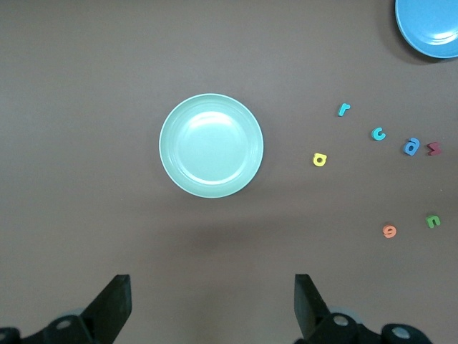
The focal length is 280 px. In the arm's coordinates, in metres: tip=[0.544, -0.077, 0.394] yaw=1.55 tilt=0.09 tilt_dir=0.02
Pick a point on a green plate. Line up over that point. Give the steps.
Green plate: at (210, 140)
Where the gripper would land: (225, 170)
Gap right in the image ≈ -0.027 m
Gap up in the image ≈ 0.060 m
Image right, in the arm's axes = (cos(yaw), sin(yaw)) = (cos(1.55), sin(1.55)) = (0.021, 1.000)
Image up, in the arm's axes = (-sin(yaw), cos(yaw)) = (-1.000, 0.021)
Move = gap right × image right + gap up × image up = -0.027 × (0.021, 1.000) + 0.060 × (-1.000, 0.021) = (-0.061, -0.026) m
Goal = tip + move = (0.544, -0.077) + (-0.061, -0.026) = (0.483, -0.103) m
Length of the move = √((-0.061)² + (-0.026)²) = 0.066 m
Lined up to begin with (within 0.02 m)? 0.066 ≥ 0.02, so no
